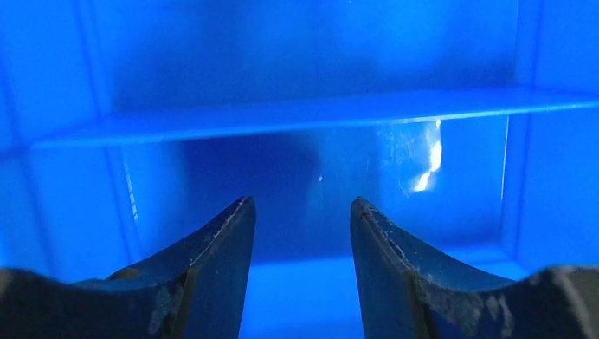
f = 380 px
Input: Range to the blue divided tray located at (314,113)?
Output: 13.5 centimeters
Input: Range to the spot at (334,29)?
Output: 15.9 centimeters
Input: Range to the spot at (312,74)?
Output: 16.4 centimeters
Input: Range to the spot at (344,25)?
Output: 15.9 centimeters
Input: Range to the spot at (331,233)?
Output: 17.1 centimeters
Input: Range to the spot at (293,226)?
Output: 16.8 centimeters
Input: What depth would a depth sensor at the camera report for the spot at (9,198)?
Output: 10.4 centimeters
